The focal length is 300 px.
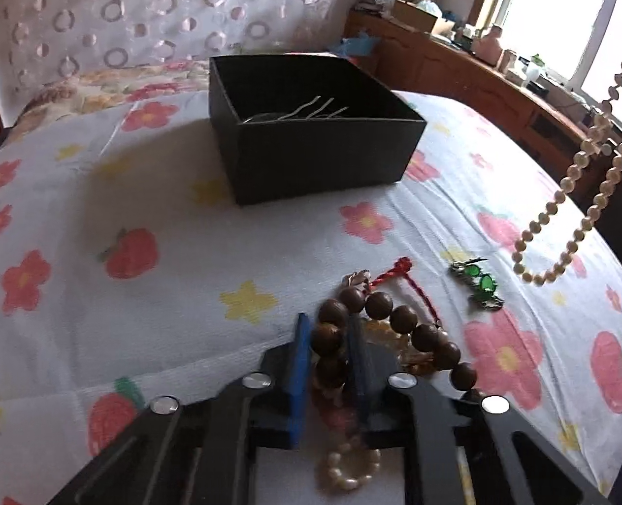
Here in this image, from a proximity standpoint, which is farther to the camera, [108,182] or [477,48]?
[477,48]

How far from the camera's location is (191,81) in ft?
2.96

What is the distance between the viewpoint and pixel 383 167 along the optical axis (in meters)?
0.20

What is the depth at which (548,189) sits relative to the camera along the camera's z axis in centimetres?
29.4

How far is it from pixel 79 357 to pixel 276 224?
0.433 ft

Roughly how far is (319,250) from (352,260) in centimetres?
2.0

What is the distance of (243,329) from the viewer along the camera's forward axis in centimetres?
13.4

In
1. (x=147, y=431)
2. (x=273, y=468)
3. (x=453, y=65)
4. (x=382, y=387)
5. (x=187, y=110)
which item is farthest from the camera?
(x=453, y=65)

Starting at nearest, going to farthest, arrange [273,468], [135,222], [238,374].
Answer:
[273,468]
[238,374]
[135,222]

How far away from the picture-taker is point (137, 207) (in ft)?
0.55

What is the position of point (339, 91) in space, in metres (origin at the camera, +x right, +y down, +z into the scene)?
(0.025, -0.151, 0.254)

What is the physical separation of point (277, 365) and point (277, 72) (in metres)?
0.24

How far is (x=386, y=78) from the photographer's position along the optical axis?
163.3 cm

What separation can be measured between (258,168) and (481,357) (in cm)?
16.3

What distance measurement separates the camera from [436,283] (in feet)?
0.55

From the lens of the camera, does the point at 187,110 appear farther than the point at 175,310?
Yes

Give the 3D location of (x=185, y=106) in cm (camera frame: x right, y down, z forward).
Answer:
(-12.4, -14.1, 25.2)

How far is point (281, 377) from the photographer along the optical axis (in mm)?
80

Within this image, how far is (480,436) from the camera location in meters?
0.06

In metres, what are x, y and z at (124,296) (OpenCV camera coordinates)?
(-0.094, 0.022, 0.131)

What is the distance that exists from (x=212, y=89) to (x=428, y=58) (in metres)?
1.62

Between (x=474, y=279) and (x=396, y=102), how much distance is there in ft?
0.46

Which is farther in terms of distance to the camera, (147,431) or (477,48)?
(477,48)
